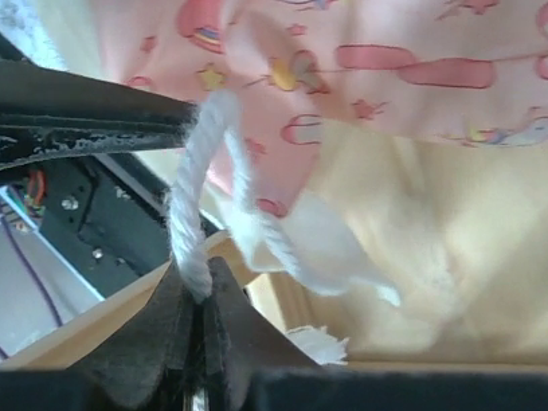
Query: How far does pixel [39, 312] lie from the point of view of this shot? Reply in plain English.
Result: Pixel [39, 312] is at a depth of 626 millimetres.
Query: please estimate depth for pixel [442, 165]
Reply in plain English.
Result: In camera coordinates, pixel [442, 165] has a depth of 254 millimetres.
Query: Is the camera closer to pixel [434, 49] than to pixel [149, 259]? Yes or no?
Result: yes
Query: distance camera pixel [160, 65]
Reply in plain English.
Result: The distance from the camera to pixel [160, 65] is 196 millimetres.
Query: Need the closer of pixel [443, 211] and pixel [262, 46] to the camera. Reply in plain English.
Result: Between pixel [443, 211] and pixel [262, 46], the one closer to the camera is pixel [262, 46].
